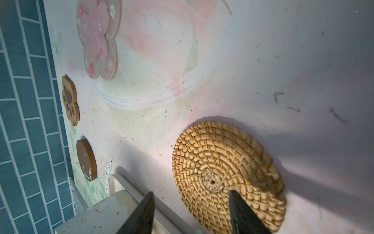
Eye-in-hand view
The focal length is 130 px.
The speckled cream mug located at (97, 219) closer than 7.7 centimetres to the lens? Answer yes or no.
no
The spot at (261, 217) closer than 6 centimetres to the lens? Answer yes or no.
no
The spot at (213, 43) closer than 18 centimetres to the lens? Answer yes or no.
yes
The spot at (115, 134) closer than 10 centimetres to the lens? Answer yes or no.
no
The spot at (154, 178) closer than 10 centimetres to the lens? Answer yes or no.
no
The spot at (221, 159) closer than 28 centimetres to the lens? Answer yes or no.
yes
